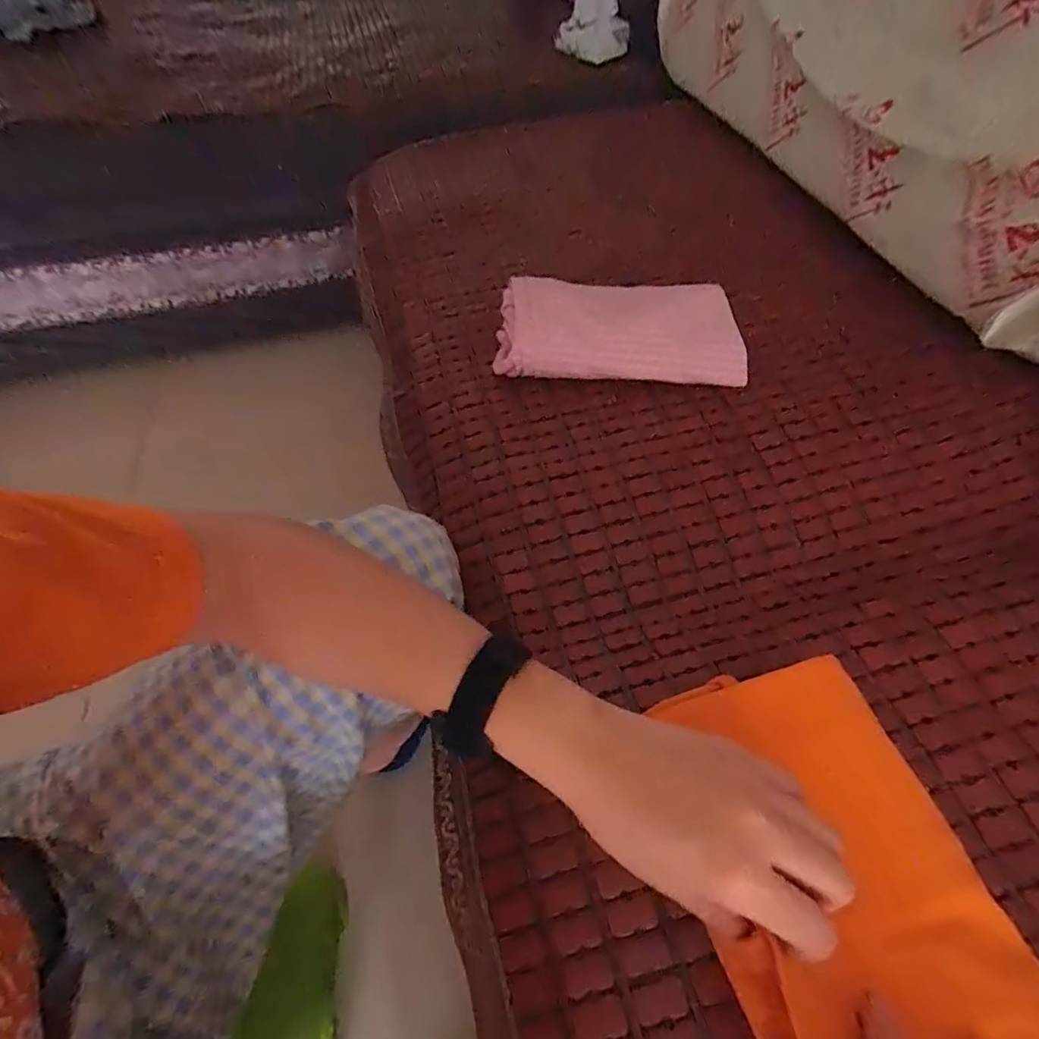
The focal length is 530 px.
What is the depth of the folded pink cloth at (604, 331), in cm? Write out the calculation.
Endpoints: (496, 334), (745, 345)
Real size ≈ 25.4 cm
Size in the image = √((745 - 496)² + (345 - 334)²) = 249 px
Distance from the camera = focal length × real size / size in the image = 530 × 25.4 / 249 = 54.1 cm
